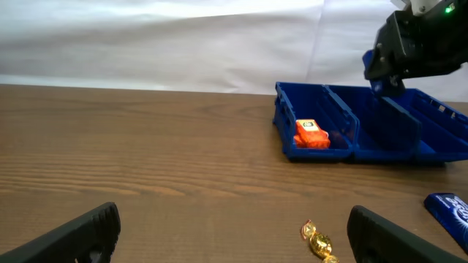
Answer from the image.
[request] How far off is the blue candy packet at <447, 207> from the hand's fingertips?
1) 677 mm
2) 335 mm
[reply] 2) 335 mm
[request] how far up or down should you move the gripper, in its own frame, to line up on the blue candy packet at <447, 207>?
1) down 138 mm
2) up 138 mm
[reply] 1) down 138 mm
